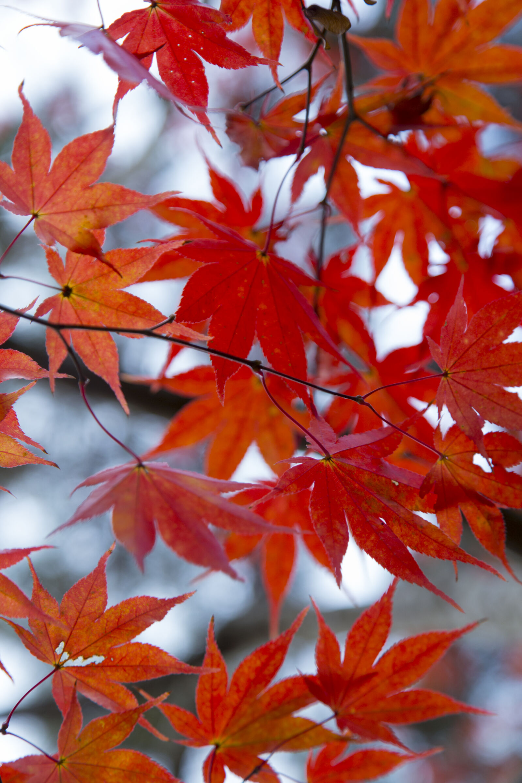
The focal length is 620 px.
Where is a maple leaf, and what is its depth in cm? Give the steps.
Pixel: (369, 503)
Edge pixels: (309, 428), (456, 605)
Size in the image = sqrt((456 - 309)**2 + (605 - 428)**2) = 230 px
True size ~ 6.5 cm
Distance from the camera = focal length * true size / size in the image = 620 * 6.5 / 230 = 17.5 cm
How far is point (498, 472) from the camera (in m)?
0.185
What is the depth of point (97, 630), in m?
0.182
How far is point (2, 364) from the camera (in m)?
0.185
